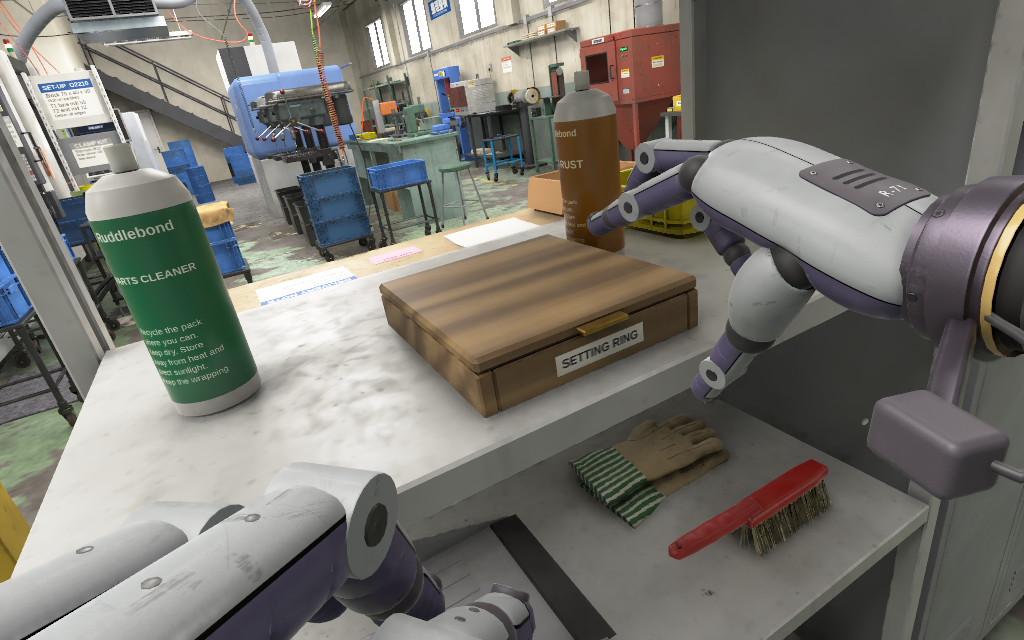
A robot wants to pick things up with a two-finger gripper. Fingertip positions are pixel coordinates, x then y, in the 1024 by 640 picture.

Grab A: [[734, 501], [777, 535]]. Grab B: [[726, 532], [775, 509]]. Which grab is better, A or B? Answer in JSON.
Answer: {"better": "A", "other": "too_narrow"}

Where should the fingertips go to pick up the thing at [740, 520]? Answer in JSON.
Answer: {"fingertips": [[734, 501], [776, 536]]}

